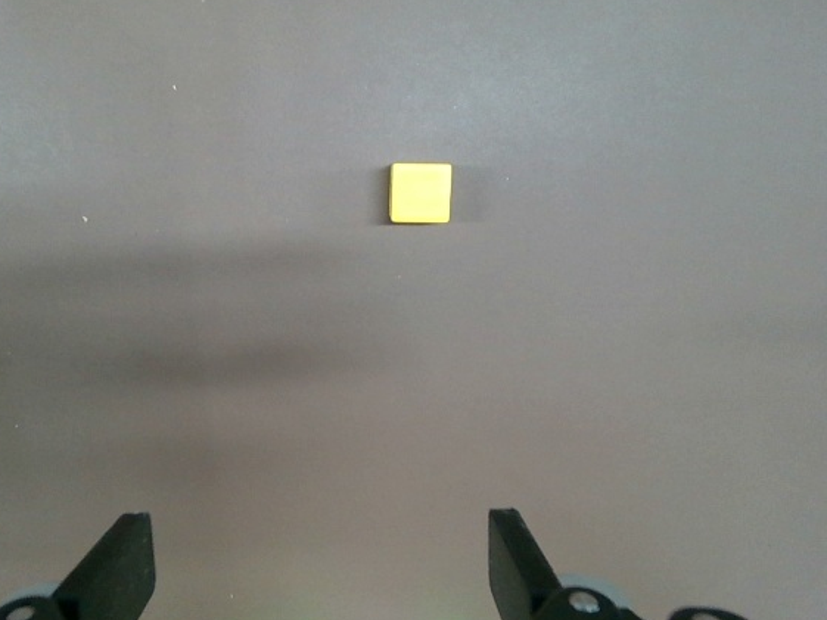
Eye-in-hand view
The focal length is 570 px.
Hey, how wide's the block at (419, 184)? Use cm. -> 5.2 centimeters
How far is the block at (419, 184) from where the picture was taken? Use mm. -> 507 millimeters
